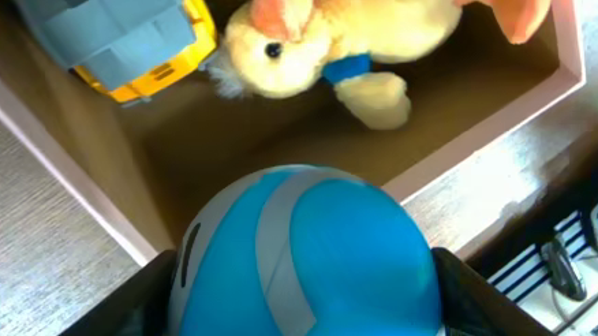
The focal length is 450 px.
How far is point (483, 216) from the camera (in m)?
0.352
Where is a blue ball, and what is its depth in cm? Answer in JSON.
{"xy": [305, 279], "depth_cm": 7.1}
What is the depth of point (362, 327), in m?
0.070
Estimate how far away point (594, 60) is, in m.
0.331
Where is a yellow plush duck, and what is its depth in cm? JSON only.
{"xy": [376, 11], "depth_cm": 18.4}
